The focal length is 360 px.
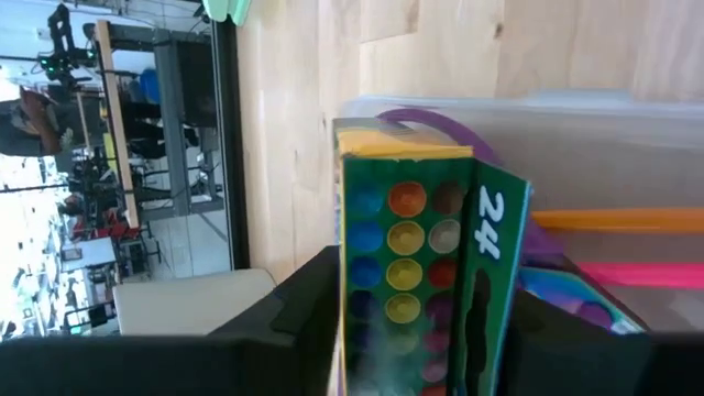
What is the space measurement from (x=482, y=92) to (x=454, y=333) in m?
0.108

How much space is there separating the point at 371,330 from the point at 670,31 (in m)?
0.120

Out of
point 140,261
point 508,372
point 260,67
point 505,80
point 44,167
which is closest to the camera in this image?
point 508,372

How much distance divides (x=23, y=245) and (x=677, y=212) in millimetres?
4782

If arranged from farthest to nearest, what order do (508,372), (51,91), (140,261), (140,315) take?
(140,261)
(51,91)
(140,315)
(508,372)

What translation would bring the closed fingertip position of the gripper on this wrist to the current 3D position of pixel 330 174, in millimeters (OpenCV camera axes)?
(-28, -38, 147)

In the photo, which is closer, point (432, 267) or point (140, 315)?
point (432, 267)

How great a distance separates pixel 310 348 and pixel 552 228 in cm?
10.3

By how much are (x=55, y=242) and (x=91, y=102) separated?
191.3 centimetres

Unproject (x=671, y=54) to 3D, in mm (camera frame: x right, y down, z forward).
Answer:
(93, -43, 103)

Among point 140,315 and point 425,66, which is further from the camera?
point 140,315

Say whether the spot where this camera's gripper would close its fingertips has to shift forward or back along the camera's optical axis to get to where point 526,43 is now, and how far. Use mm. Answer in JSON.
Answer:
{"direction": "forward", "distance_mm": 26}

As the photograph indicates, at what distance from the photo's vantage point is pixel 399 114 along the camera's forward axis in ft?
0.524

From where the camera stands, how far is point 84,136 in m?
2.711

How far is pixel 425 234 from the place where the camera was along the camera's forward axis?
3.10 inches

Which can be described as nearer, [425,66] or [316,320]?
[316,320]

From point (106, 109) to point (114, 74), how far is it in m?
0.250

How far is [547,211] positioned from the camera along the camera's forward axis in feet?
0.441

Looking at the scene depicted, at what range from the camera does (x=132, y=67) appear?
2523mm

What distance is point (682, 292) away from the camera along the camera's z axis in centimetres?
10.7

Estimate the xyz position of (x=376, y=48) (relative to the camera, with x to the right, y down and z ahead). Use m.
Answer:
(0.012, -0.086, 0.201)

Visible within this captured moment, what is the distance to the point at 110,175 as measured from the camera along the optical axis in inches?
104.46

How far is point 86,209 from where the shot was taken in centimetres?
267.9

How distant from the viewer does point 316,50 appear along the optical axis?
251 millimetres

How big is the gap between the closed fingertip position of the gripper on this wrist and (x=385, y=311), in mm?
27

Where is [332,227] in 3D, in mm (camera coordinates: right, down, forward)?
(-16, 19, 265)

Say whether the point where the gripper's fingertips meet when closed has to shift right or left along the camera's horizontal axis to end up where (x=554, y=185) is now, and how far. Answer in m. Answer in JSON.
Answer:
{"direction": "right", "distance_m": 0.066}
